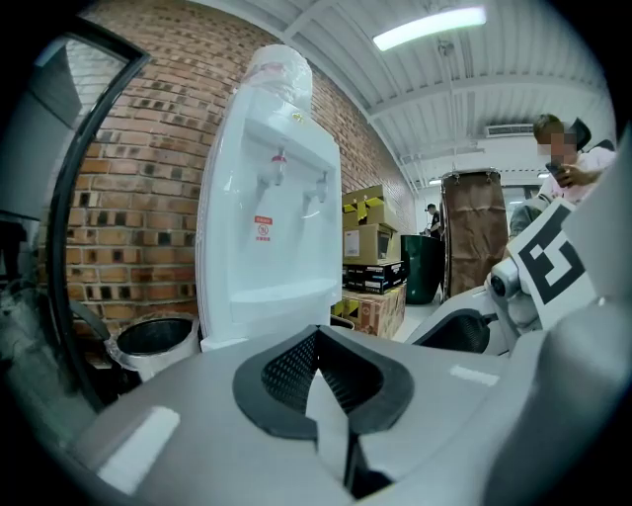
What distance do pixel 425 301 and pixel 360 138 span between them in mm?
1985

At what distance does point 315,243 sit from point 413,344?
0.870 feet

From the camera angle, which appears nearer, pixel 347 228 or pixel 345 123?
pixel 347 228

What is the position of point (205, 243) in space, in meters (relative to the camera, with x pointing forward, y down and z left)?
(0.162, -0.011, 0.138)

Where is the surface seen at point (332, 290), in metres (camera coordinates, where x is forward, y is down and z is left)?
(0.333, 0.086, -0.037)

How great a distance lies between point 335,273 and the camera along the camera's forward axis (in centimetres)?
36.0

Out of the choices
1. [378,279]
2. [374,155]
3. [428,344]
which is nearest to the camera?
[428,344]

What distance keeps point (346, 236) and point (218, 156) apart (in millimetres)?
800

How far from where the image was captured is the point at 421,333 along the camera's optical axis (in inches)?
4.99

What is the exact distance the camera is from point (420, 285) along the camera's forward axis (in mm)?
1287

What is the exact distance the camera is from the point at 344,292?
84.6cm

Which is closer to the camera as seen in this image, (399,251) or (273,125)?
(273,125)

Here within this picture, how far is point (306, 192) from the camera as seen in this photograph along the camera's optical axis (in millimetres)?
319

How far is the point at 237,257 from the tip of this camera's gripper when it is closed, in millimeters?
172

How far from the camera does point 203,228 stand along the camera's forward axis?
16.3 cm

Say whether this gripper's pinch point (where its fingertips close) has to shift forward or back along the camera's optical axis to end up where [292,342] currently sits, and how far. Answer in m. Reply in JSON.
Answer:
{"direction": "back", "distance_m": 0.035}

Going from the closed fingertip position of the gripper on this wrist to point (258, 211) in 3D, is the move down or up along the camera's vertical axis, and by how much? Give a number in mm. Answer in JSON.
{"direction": "up", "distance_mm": 123}

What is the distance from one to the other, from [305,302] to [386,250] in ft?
2.54

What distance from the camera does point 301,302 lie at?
0.825ft

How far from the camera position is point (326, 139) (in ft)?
1.07

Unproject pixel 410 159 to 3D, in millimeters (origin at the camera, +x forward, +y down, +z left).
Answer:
(2978, -2306, -2340)

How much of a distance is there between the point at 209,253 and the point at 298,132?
284 mm

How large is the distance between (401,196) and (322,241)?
10.968 ft

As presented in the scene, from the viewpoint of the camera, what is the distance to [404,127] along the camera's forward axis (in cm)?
227.7

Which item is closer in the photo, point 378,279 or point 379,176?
point 378,279

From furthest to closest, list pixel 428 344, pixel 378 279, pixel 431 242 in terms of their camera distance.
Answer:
1. pixel 431 242
2. pixel 378 279
3. pixel 428 344

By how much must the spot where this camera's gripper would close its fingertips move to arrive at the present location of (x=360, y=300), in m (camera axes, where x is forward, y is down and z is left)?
(0.551, 0.174, -0.202)
